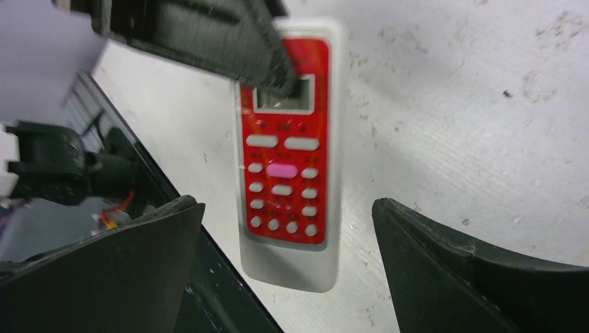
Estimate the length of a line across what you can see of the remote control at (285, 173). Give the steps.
Real size ≈ 12.9 cm
Edge pixels: (280, 285), (294, 19)
Size in the image = √((294 − 280)² + (285 − 19)²) = 266 px
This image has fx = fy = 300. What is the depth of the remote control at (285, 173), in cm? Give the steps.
Distance from the camera = focal length × real size ÷ size in the image = 300 × 12.9 ÷ 266 = 14.5 cm
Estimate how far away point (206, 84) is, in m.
0.405
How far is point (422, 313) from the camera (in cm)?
9.6
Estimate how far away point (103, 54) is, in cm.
56.6
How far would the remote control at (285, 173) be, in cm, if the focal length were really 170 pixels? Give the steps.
Distance from the camera = focal length × real size ÷ size in the image = 170 × 12.9 ÷ 266 = 8.2 cm
